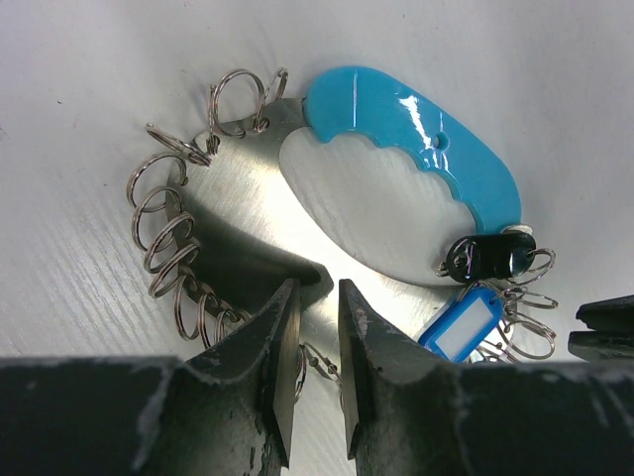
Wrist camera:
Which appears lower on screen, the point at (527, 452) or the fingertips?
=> the point at (527, 452)
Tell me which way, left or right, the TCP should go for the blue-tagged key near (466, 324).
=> right
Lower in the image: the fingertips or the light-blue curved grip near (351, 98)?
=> the fingertips
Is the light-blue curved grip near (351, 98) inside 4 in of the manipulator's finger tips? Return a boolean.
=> true
